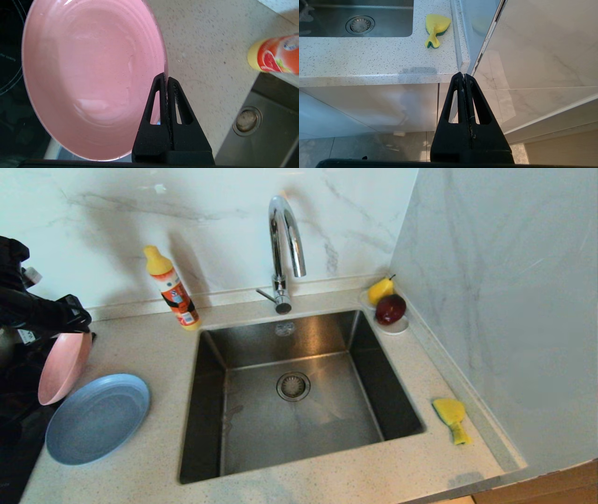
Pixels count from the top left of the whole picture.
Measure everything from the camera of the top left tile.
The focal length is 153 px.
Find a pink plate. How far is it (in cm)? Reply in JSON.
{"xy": [91, 79], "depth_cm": 19.1}
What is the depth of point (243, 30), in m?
0.246
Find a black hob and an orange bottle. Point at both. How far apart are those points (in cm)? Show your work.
Black hob: at (9, 58), depth ≈ 20.7 cm
Orange bottle: at (276, 56), depth ≈ 21.4 cm
Offset in the image plane ≈ 37.1 cm
Depth offset = 21.4 - 20.7 = 0.7 cm
Distance = √(offset in the image plane² + depth offset²) = √(37.1² + 0.7²) = 37.1 cm
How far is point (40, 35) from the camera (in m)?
0.177
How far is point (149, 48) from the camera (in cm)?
15.1
